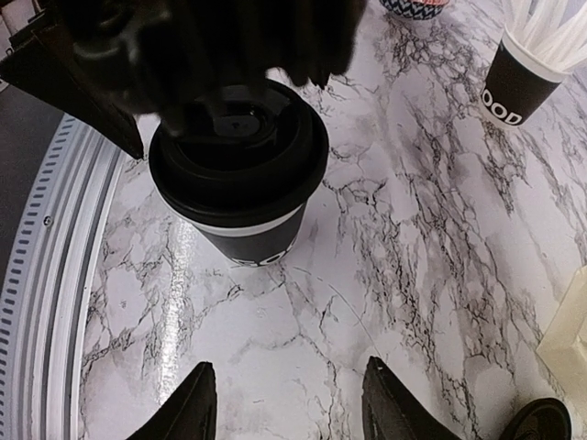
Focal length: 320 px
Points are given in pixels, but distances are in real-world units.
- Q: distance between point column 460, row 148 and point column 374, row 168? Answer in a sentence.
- That's roughly 104 millimeters.
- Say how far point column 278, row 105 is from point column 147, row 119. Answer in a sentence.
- My estimate is 228 millimeters.
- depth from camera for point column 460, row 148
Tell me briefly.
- Close to 288 millimeters.
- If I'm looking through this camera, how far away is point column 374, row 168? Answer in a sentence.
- I'd say 278 millimeters.
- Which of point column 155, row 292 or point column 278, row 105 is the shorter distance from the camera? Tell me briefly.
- Should be point column 278, row 105.
